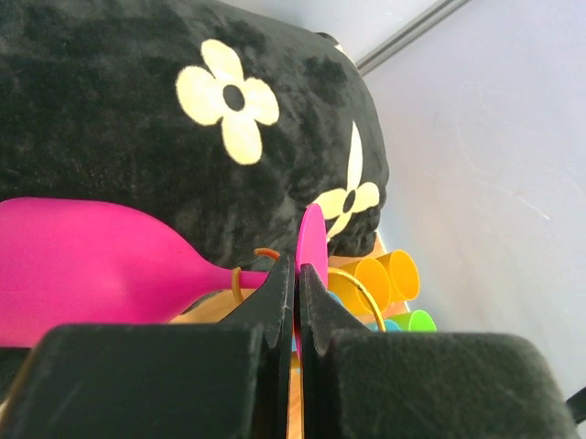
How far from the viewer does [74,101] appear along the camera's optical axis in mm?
241

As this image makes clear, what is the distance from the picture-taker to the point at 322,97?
16.28 inches

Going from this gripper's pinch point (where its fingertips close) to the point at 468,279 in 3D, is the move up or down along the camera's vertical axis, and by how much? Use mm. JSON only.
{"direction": "down", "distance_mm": 112}

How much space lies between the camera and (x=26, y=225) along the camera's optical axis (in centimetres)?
17.1

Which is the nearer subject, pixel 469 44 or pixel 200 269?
pixel 200 269

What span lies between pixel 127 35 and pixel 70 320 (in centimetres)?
22.3

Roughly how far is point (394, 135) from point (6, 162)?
0.785m

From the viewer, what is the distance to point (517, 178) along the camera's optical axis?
2.329 ft

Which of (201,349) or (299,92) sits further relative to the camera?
(299,92)

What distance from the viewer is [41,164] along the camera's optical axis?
23.0 centimetres

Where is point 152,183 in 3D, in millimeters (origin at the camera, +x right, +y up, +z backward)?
(-111, 30, -271)

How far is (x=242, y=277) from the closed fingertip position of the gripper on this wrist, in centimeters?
3.5

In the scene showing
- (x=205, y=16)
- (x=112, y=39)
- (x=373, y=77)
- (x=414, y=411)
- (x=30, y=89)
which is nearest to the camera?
(x=414, y=411)

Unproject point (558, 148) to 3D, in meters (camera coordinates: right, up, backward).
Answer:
(0.482, 0.138, -0.656)

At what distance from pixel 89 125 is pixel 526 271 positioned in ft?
2.652

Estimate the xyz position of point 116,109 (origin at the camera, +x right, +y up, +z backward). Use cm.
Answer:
(-13.1, 8.2, -25.5)

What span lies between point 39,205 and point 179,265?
8.5cm

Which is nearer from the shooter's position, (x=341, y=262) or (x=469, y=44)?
(x=341, y=262)

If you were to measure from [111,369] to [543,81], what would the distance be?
2.693 ft

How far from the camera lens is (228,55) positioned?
0.329 m

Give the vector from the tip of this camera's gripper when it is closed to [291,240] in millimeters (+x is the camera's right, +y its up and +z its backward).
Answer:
(-8, -3, -301)

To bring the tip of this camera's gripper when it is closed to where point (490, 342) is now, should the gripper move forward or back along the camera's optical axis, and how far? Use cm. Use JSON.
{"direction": "back", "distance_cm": 11.5}

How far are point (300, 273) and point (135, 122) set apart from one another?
20.5cm

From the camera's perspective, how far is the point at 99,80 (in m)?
0.252

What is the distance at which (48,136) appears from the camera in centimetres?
23.2

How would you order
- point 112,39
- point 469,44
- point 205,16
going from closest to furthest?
point 112,39, point 205,16, point 469,44

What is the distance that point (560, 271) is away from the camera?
694 millimetres
